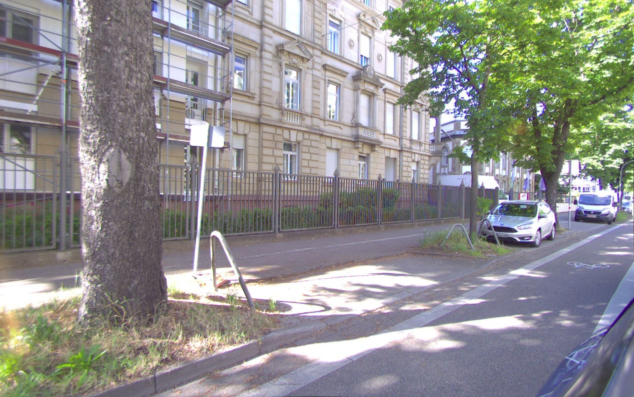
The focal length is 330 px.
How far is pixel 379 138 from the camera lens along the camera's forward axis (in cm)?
2203

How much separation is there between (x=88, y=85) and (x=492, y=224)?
1176 cm

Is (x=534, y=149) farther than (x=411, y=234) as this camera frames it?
Yes

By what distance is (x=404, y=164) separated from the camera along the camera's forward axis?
2462 cm

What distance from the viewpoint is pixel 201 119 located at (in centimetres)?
1432

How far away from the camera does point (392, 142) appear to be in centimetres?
2375

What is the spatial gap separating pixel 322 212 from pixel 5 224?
26.9 ft

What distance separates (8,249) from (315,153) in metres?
13.7

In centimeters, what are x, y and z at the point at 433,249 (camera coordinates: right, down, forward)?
(326, 143, 885)

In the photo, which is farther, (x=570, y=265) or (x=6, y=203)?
(x=570, y=265)

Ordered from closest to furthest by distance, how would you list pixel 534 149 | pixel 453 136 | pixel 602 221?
pixel 534 149 → pixel 602 221 → pixel 453 136

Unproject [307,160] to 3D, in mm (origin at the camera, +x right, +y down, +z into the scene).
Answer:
(-270, -1791, 18065)

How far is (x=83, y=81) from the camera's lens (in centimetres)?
294

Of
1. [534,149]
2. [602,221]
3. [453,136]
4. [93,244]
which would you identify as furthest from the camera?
[453,136]

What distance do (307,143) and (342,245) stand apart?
1004cm

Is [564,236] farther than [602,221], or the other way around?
[602,221]

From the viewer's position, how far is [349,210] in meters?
12.0

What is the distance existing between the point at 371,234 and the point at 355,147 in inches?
414

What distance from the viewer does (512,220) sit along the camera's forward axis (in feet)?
35.8

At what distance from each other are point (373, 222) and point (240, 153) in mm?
7330

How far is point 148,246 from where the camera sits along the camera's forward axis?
726 cm

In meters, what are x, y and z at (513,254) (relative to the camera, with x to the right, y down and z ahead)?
(5.35, 1.54, 8.72)

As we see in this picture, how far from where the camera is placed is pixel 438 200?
647 inches
